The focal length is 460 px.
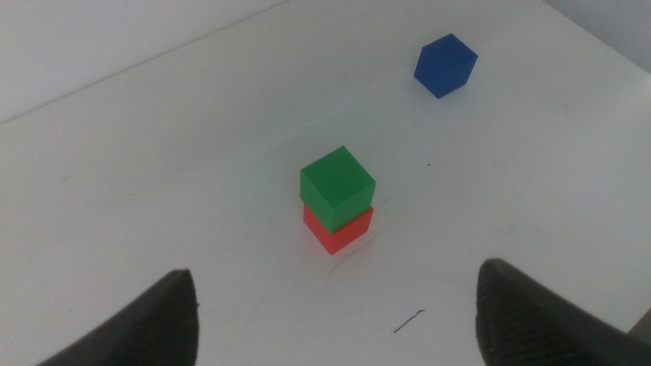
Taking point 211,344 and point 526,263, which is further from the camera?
point 526,263

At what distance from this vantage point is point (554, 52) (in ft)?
2.25

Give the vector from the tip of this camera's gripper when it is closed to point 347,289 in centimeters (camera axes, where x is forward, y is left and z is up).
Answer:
(35.0, -1.9, -7.7)

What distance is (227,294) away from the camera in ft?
1.52

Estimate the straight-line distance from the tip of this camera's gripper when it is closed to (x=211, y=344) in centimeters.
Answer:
35.5

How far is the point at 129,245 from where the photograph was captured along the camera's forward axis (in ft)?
1.61

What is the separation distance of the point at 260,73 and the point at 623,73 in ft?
1.69

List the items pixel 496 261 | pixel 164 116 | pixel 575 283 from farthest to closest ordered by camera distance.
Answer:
1. pixel 164 116
2. pixel 575 283
3. pixel 496 261

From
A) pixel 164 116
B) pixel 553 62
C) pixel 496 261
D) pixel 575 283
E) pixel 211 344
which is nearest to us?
pixel 496 261

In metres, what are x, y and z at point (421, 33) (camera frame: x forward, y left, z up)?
(0.727, -0.152, 0.236)

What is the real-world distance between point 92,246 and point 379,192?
1.054ft

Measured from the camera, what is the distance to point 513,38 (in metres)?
0.71

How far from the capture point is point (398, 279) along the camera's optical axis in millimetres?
477

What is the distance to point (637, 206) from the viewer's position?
0.53 meters

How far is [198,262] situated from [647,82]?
2.111 feet

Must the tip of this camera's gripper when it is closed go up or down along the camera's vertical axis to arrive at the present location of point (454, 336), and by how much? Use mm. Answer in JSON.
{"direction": "down", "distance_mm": 116}

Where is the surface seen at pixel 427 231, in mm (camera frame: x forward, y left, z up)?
(512, -114, -53)

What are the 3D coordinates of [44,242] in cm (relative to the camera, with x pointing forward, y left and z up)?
(49.2, 29.8, -6.3)

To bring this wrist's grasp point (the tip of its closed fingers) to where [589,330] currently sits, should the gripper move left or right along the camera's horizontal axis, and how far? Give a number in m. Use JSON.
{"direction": "right", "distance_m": 0.043}

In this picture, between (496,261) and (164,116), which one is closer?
(496,261)

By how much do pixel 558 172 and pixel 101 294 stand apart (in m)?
0.53

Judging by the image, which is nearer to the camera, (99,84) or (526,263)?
(526,263)

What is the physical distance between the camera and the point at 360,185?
40.8cm

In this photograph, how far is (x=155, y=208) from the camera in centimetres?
51.9

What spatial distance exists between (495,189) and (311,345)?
280 mm

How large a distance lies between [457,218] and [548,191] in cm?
11.7

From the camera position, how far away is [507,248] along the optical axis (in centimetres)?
49.9
